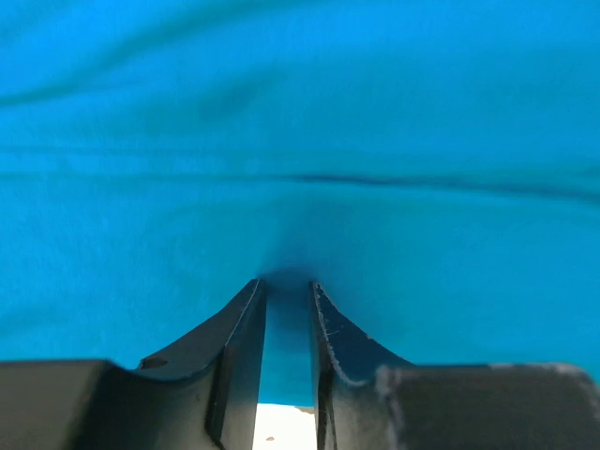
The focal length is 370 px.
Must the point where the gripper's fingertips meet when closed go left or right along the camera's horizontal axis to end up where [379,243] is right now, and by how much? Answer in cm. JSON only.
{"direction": "right", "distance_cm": 3.7}

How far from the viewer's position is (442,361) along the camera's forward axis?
0.157 m

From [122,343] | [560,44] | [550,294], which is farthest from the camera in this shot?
[122,343]

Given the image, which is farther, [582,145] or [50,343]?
[50,343]

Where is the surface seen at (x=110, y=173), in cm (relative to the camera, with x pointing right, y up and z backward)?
(-7.8, 2.2, -14.5)

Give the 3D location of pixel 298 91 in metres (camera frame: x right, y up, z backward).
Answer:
(-0.003, 0.048, -0.129)

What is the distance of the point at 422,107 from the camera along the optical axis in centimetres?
12.6

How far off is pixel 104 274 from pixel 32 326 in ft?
0.167

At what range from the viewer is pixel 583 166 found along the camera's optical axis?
12.5 cm

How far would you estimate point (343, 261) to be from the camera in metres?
0.148

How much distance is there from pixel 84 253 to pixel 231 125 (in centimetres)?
8.5

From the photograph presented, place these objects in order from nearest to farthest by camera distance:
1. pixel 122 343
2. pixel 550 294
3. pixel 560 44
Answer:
pixel 560 44
pixel 550 294
pixel 122 343

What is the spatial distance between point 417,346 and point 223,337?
0.326 ft

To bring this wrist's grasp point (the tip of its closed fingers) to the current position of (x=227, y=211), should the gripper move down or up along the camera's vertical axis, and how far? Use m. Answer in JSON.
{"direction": "up", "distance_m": 0.031}

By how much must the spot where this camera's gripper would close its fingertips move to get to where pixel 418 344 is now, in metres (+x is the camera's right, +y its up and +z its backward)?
(0.056, -0.026, -0.008)

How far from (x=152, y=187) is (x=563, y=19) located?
0.501 ft

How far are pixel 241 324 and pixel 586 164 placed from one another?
12.6 centimetres

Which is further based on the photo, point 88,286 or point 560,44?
point 88,286

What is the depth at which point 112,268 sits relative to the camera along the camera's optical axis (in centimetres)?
15.6

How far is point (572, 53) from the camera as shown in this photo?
0.375 feet

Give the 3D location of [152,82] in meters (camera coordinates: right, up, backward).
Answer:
(-0.057, 0.053, -0.133)

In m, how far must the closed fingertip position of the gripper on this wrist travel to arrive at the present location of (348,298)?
0.027

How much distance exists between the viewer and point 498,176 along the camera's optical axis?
0.130 metres

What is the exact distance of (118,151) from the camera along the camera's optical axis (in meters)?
0.142

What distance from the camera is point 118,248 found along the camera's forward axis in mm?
154

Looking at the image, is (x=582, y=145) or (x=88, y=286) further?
(x=88, y=286)

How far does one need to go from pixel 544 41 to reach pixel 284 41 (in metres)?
0.084
